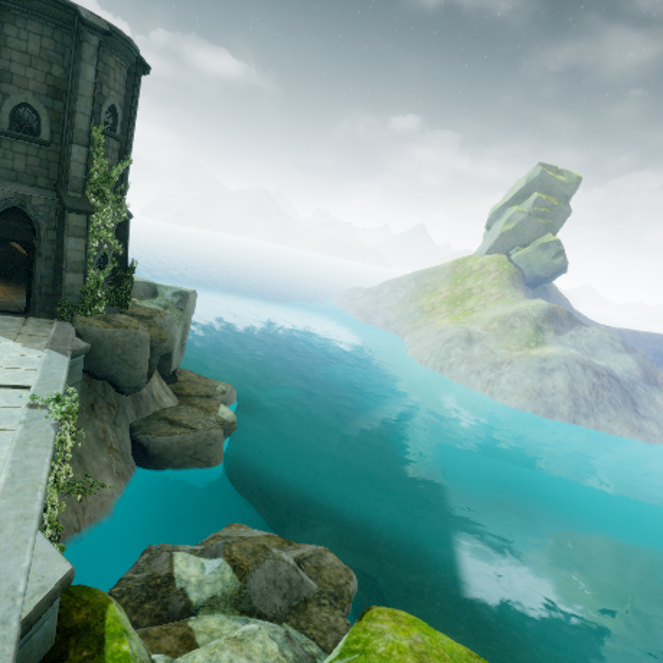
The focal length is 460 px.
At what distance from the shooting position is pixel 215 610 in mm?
9299

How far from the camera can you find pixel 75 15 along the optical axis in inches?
535

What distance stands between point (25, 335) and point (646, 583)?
32.9m

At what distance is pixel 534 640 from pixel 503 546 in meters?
6.24

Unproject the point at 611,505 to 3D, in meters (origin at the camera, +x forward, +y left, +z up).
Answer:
(31.62, -17.79, -11.24)

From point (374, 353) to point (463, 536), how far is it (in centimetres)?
3016

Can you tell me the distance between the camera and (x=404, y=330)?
59.5 meters

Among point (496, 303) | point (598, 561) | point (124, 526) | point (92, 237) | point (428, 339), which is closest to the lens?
point (124, 526)

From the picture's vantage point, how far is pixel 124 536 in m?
13.6

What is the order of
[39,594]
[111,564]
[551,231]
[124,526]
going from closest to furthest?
[39,594] → [111,564] → [124,526] → [551,231]

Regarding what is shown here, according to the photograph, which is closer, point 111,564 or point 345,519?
point 111,564

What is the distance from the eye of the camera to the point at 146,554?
35.8 ft

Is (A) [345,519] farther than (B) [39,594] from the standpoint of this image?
Yes

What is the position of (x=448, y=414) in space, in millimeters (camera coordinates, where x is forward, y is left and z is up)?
(39248, -9485, -6923)

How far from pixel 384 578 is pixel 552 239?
5425 cm

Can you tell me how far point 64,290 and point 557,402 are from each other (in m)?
36.7

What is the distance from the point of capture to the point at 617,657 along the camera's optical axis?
24813mm

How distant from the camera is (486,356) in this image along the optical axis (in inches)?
1695

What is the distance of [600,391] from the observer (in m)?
40.1

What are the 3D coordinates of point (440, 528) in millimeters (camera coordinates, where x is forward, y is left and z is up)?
(30207, -6810, -12646)

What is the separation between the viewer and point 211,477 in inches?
729

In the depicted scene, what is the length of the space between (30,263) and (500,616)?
26.8 meters

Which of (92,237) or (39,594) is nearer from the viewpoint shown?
(39,594)
